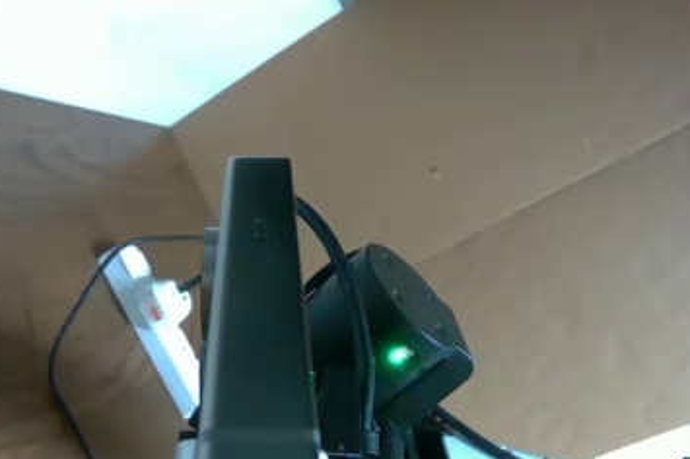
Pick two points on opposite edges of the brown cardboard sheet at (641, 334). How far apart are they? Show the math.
Physical size ≈ 39.2 cm
Opposite edges: (566, 187), (686, 422)
Size in the image = √((686 − 566)² + (422 − 187)²) = 264 px
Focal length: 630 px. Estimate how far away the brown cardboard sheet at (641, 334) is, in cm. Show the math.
Distance = focal length × physical size ÷ size in the image = 630 × 39.2 ÷ 264 = 93.5 cm
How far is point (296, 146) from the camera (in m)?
1.024
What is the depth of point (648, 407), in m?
0.939
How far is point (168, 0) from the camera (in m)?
0.699
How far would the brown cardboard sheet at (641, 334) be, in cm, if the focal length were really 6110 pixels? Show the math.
Distance = focal length × physical size ÷ size in the image = 6110 × 39.2 ÷ 264 = 907.2 cm
